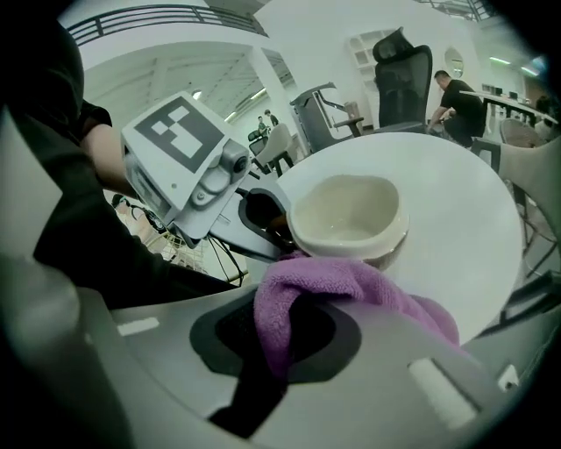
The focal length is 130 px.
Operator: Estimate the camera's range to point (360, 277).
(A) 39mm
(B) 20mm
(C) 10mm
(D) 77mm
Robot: (D) 77mm
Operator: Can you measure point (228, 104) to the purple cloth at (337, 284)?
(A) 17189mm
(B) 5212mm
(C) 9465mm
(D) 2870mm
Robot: (B) 5212mm
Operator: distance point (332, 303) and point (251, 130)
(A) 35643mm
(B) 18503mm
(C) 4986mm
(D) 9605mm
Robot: (C) 4986mm
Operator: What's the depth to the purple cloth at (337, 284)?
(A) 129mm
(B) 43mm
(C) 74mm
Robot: (C) 74mm
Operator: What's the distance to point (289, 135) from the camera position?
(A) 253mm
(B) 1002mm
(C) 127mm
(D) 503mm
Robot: (B) 1002mm
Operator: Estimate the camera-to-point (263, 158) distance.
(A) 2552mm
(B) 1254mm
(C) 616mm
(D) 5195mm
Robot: (B) 1254mm
